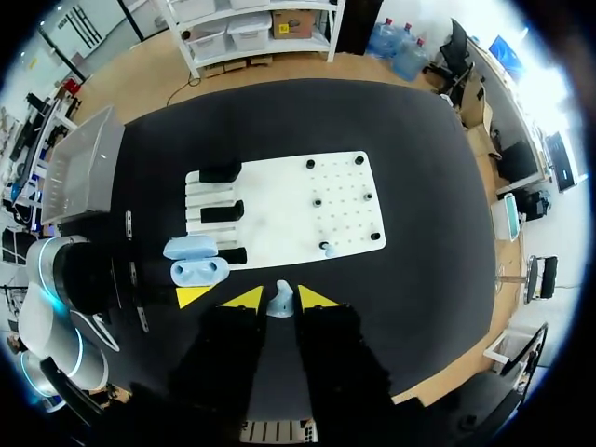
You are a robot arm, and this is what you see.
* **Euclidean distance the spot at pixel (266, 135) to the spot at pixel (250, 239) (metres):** 0.171
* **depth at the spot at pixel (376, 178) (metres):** 0.293
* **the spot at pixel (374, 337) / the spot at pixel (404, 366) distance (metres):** 0.115
